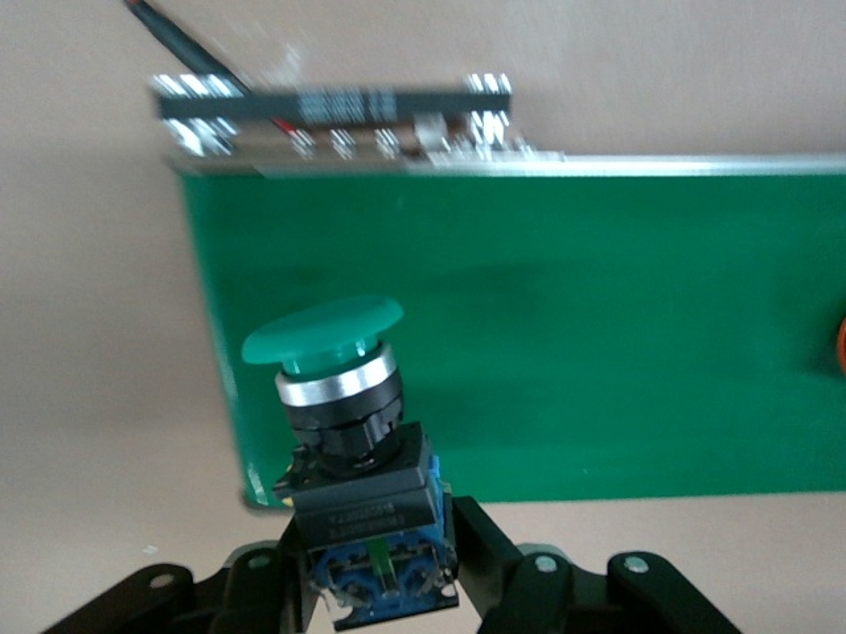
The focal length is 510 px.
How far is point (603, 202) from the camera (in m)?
0.178
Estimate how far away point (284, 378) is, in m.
0.115
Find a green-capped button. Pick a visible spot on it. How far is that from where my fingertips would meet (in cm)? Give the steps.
Where the fingertips would meet: at (394, 516), depth ≈ 16.4 cm
Green-capped button: at (315, 340), depth ≈ 11.2 cm
Forward = object depth − fingertip depth = 11.2 − 16.4 = -5.2 cm
Right of the fingertips ≈ -1.4 cm
Down from the fingertips ≈ -5.8 cm
Total distance = √(forward² + right² + down²) = √((-5.2)² + (-1.4)² + (-5.8)²) = 7.9 cm
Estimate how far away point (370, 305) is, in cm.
12.6
